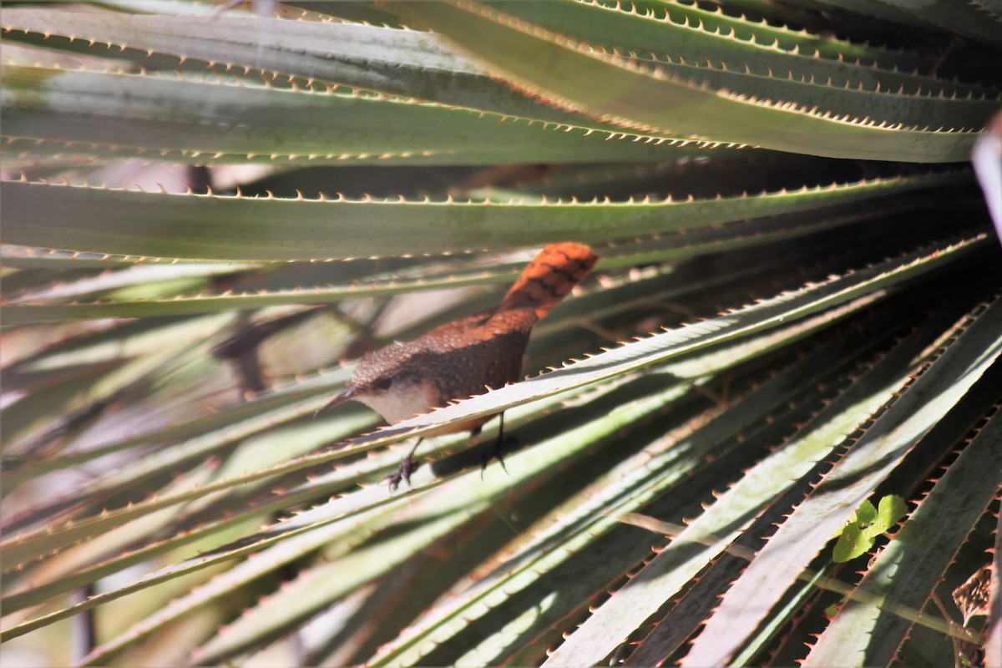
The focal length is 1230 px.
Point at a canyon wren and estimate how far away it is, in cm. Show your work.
Position in the image: (466, 351)
Edge pixels: (314, 416), (596, 255)
Size in the image = √((596 − 314)² + (416 − 255)²) = 325 px
Real size ≈ 12.5 cm
Distance = focal length × real size / size in the image = 1230 × 12.5 / 325 = 47.3 cm
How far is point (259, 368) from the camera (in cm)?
59.8
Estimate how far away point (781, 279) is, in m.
0.537
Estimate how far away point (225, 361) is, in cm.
59.1
